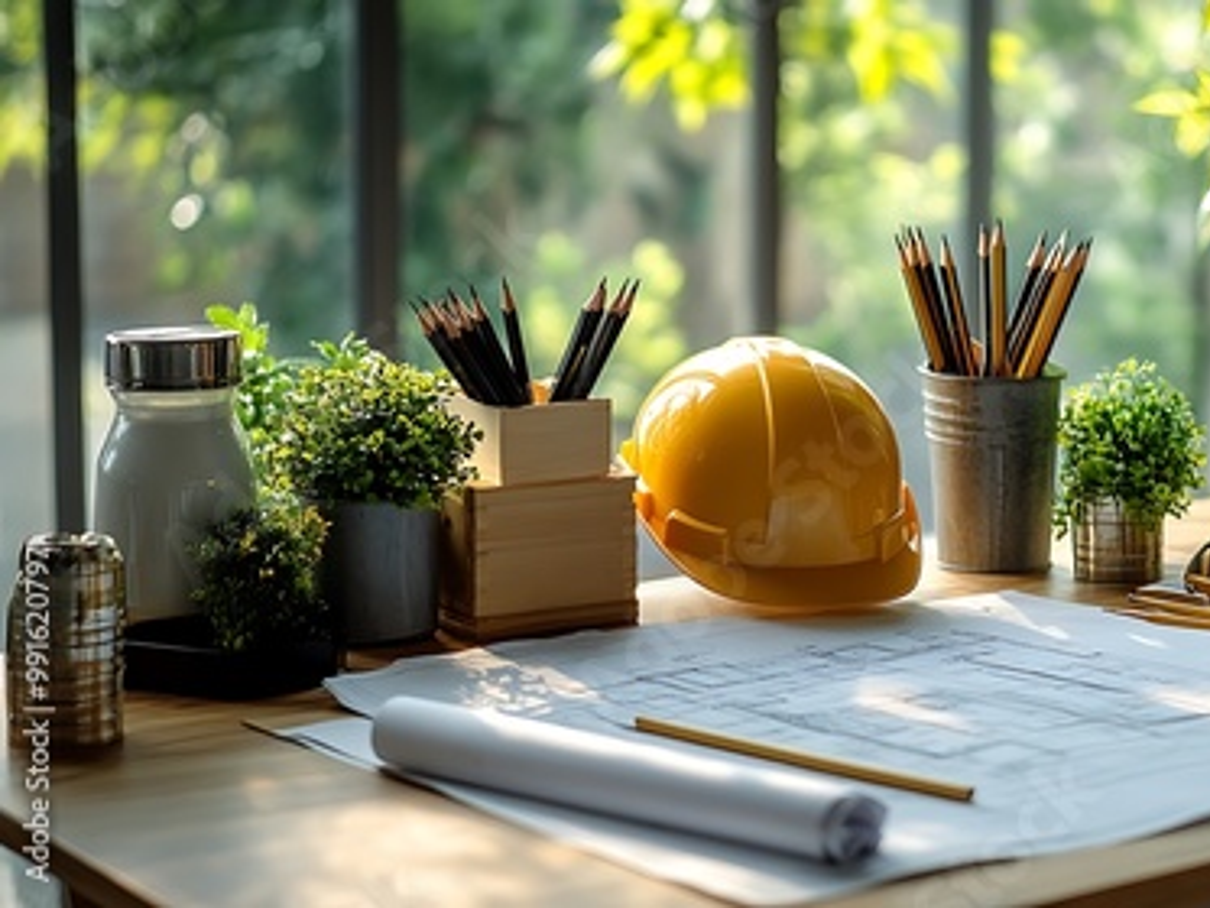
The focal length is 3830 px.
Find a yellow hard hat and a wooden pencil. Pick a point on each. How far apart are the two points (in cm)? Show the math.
Yellow hard hat: at (776, 478), depth ≈ 241.2 cm
Wooden pencil: at (809, 760), depth ≈ 202.6 cm
Offset in the image plane ≈ 14.8 cm
Depth offset = 241.2 − 202.6 = 38.6 cm
Straight-line distance = √(offset in the image plane² + depth offset²) = √(14.8² + 38.6²) = 41.3 cm
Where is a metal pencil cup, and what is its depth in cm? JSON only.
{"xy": [991, 468], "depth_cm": 255.5}
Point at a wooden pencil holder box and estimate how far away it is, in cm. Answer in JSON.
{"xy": [540, 526], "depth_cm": 233.7}
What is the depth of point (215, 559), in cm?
219.5
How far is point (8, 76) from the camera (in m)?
3.255
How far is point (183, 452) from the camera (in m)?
2.215
